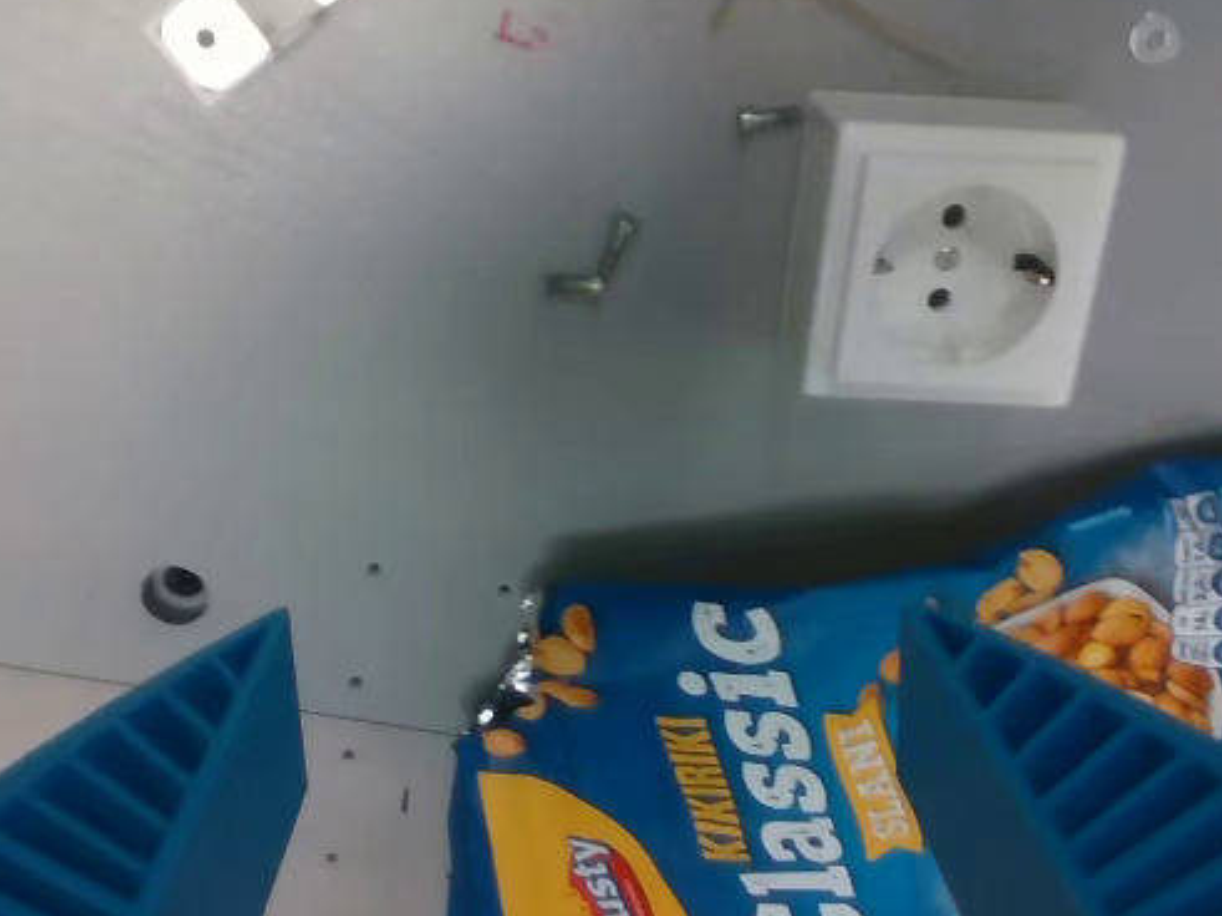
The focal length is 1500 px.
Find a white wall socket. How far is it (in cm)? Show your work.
Pixel: (951, 227)
Opposite edges: (793, 241), (1101, 258)
Size in the image = √((1101 - 793)² + (258 - 241)²) = 308 px
Physical size ≈ 6.9 cm
Distance from the camera = focal length × physical size / size in the image = 1500 × 6.9 / 308 = 33.6 cm
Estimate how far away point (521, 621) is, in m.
0.42
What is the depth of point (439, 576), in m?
0.42
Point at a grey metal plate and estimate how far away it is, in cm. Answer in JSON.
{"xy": [115, 327], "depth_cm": 38.8}
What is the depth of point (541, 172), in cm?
37.1
